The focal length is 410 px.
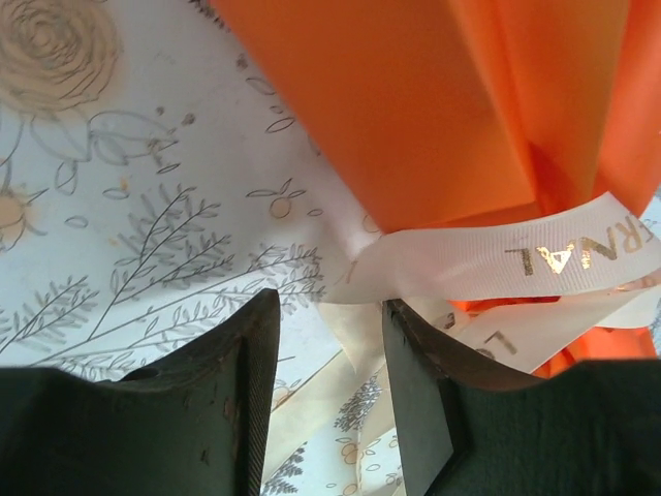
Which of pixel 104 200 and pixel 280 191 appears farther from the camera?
pixel 280 191

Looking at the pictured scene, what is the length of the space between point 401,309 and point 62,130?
4.61 inches

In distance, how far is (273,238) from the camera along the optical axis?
0.160 metres

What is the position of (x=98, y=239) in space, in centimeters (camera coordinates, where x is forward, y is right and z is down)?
(13.7, -7.8, -0.3)

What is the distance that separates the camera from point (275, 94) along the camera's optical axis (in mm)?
143

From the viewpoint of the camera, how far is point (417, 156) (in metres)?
0.097

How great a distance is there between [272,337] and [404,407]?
1.95 inches

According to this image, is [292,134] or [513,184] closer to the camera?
[513,184]

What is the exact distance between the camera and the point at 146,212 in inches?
5.51

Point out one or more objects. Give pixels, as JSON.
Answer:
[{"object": "ribbon band", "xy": [485, 259]}, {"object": "cone", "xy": [413, 103]}]

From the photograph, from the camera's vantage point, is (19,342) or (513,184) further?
(19,342)

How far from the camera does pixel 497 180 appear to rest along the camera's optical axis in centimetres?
9.3

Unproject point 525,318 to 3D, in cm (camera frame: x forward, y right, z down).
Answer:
(14.2, 7.0, 2.5)

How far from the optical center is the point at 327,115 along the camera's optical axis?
0.336 feet

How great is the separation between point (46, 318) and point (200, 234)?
2.36 inches

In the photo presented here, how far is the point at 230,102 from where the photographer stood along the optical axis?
13.8cm

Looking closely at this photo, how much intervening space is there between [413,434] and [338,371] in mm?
101

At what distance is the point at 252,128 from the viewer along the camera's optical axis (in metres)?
0.144
